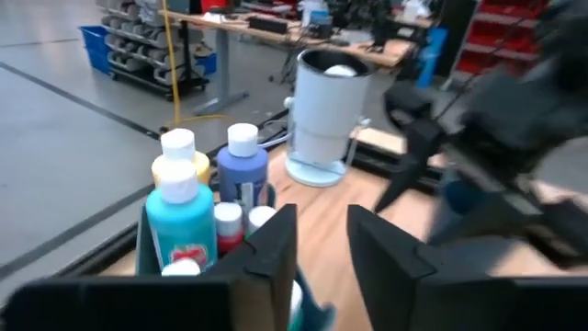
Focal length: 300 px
**Give me the position of the teal bottle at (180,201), taking the gripper's closed fingertip point as the reference, in cm along the camera axes (x right, y down, z forward).**
[-9.6, 0.6, 11.0]

